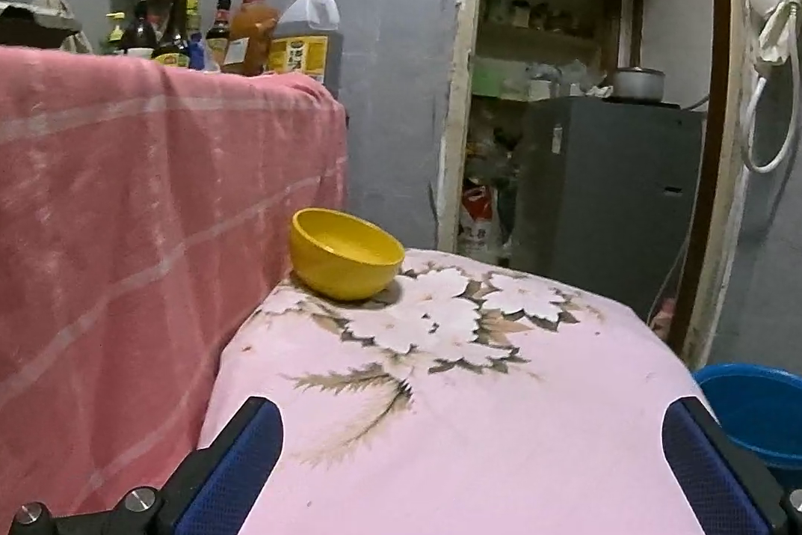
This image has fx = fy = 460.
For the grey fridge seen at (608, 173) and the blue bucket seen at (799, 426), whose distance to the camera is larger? My answer is the grey fridge.
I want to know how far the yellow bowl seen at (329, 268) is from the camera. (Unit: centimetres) Approximately 46.2 cm.
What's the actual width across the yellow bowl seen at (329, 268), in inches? About 4.8 in.
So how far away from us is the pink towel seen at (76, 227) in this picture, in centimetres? Roughly 17.0 cm.
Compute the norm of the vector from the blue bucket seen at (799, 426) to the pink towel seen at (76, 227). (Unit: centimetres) Just about 84.9 cm.
